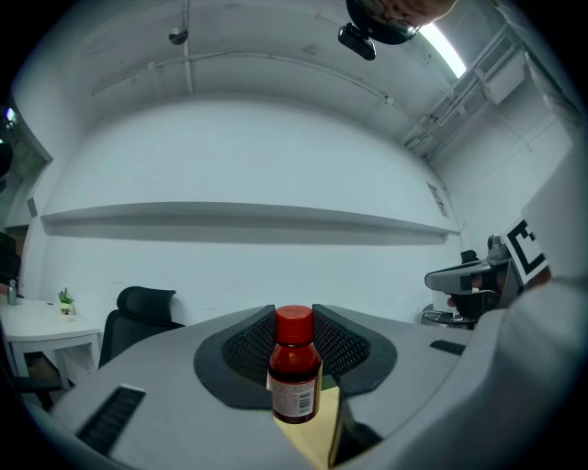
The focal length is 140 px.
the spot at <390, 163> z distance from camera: 124.9 cm
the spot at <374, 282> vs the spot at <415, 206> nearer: the spot at <374, 282>
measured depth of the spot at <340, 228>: 94.7 cm
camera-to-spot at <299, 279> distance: 74.8 cm
